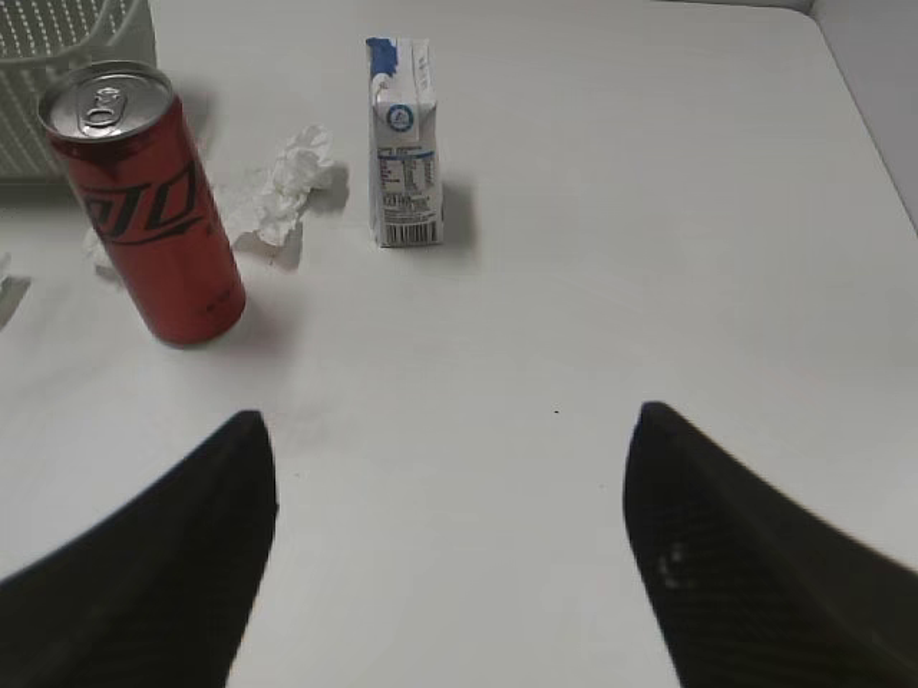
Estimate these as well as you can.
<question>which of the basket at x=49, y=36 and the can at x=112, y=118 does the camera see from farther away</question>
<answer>The basket, by depth.</answer>
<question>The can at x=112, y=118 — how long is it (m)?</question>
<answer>It comes to about 0.142 m.</answer>
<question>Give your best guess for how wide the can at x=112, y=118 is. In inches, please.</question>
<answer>It's about 2.0 in across.</answer>
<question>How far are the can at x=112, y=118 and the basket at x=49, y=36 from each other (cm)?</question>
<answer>Straight line: 30.0 cm.</answer>
